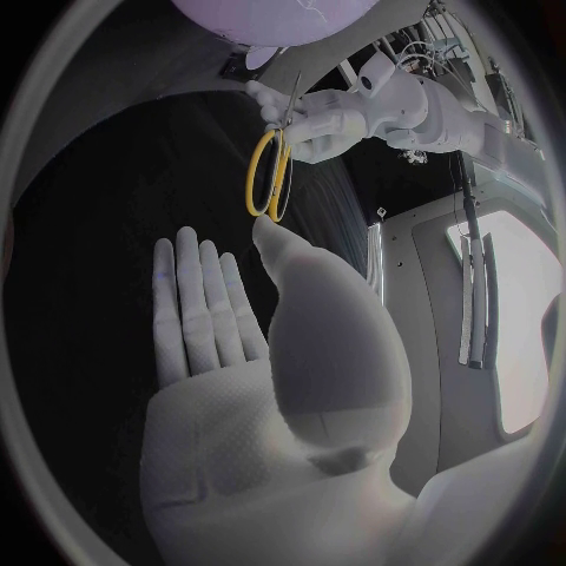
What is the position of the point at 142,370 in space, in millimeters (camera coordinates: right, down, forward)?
(-350, 181, 294)

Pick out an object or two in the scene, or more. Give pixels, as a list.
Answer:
- scissors (268,176)

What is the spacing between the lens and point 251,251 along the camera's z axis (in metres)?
0.631

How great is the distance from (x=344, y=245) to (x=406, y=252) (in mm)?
1088

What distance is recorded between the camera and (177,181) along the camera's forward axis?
0.426 meters

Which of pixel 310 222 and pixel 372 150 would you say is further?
pixel 372 150

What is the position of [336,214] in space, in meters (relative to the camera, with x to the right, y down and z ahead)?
(0.558, -0.528, 1.412)

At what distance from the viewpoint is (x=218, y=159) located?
1.812ft

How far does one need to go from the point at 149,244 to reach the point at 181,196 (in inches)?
6.66

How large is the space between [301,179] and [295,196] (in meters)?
0.177

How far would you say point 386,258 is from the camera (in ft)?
6.172

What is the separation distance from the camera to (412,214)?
1.981 meters

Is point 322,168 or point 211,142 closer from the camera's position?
point 211,142

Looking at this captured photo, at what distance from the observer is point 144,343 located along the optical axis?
0.313 meters

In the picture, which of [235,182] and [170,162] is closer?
[170,162]

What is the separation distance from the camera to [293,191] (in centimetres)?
91.1

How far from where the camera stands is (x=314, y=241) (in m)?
1.018

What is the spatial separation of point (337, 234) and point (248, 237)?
1.012 m
